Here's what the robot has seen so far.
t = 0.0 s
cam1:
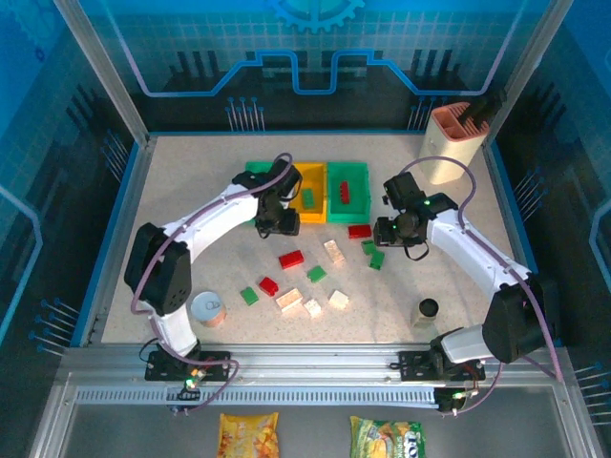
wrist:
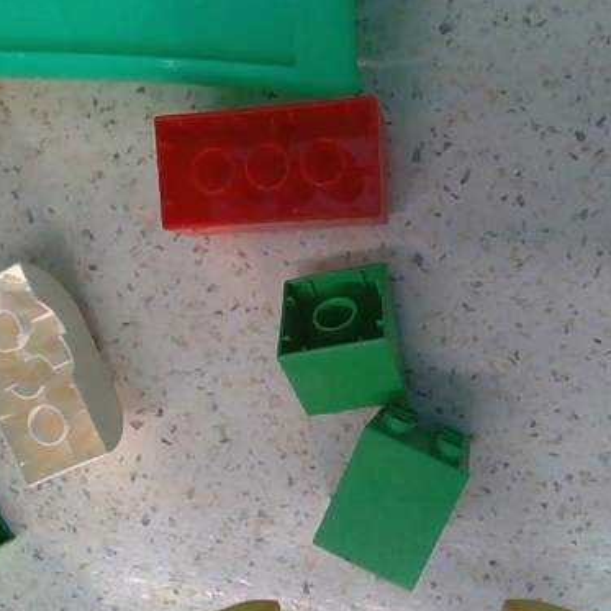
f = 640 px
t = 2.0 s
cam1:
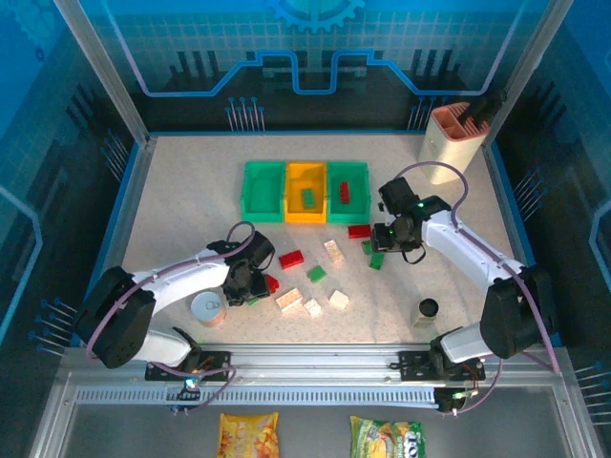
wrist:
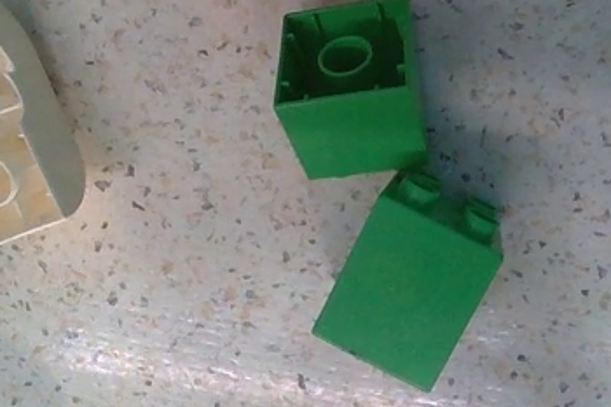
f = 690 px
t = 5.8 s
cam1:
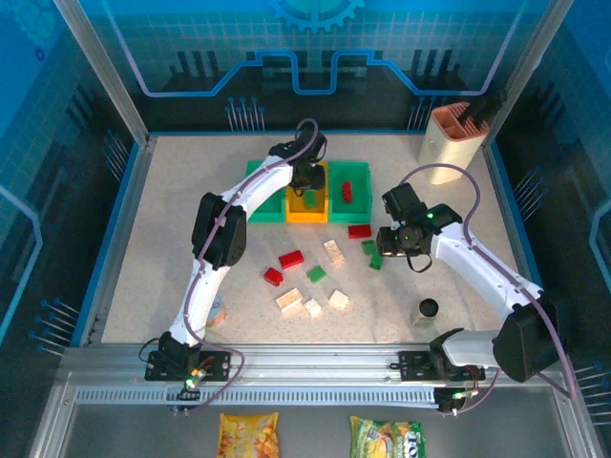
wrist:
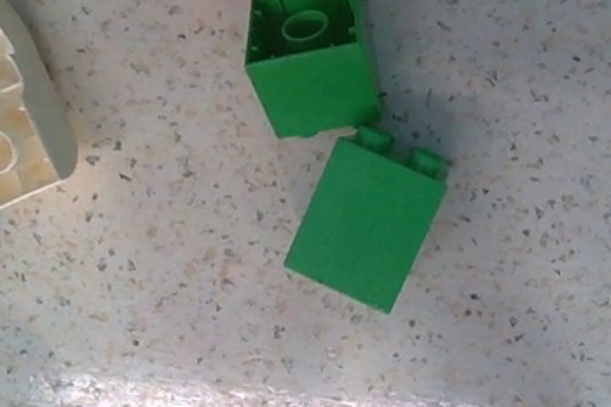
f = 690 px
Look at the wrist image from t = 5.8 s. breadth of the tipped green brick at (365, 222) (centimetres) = 3.1
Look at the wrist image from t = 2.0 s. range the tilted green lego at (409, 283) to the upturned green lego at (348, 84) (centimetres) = 4.8
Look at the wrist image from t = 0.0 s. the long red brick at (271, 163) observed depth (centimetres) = 17.9
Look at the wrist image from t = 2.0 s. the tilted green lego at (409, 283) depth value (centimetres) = 15.7
